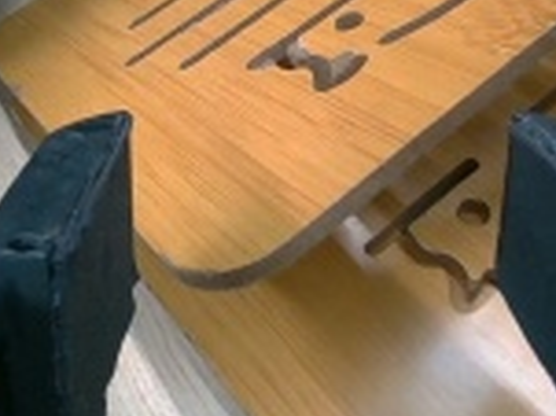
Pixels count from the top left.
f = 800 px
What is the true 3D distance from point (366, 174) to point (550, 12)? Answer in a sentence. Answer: The distance separating point (366, 174) and point (550, 12) is roughly 1.6 inches.
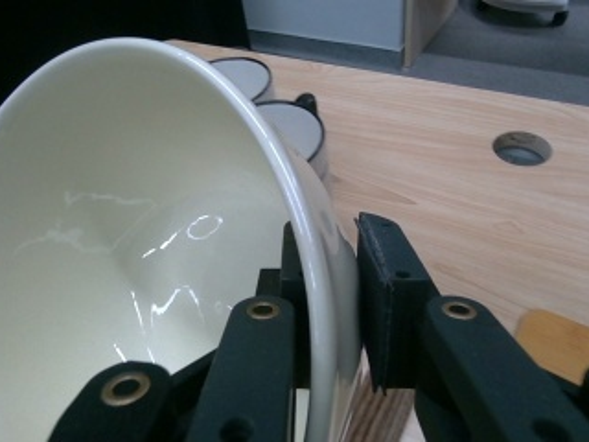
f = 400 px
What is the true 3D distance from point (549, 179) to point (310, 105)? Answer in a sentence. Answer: The distance separating point (549, 179) and point (310, 105) is roughly 8.3 inches.
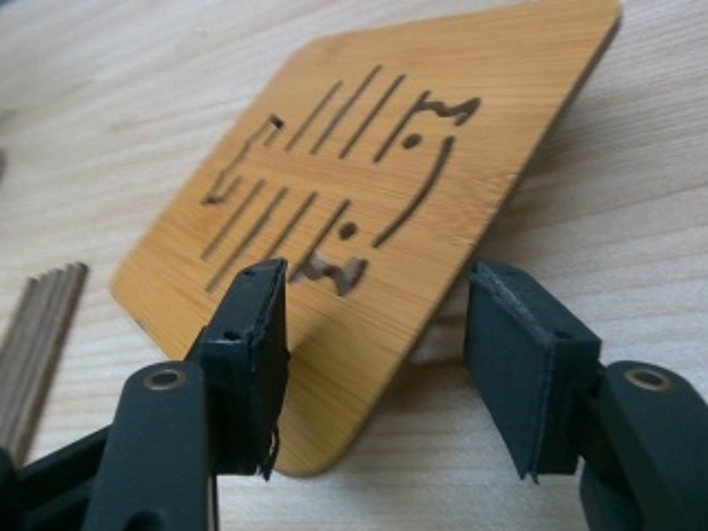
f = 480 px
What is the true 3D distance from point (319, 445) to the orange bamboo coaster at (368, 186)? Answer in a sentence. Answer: The distance separating point (319, 445) and the orange bamboo coaster at (368, 186) is roughly 2.6 inches.
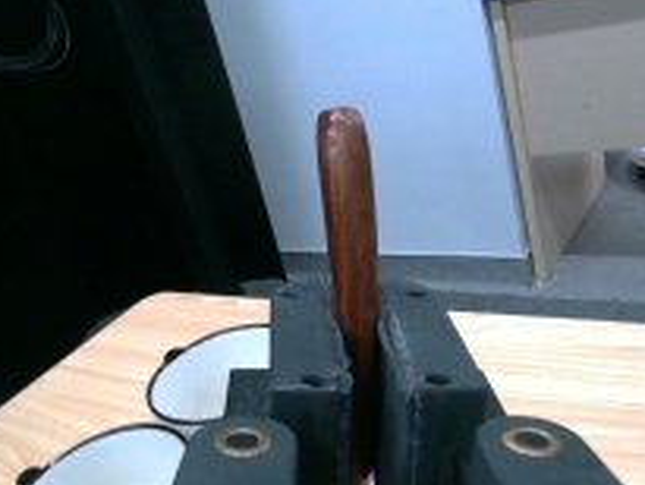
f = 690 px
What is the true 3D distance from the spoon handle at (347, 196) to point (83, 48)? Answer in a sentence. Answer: The distance separating the spoon handle at (347, 196) and point (83, 48) is roughly 65.9 inches.
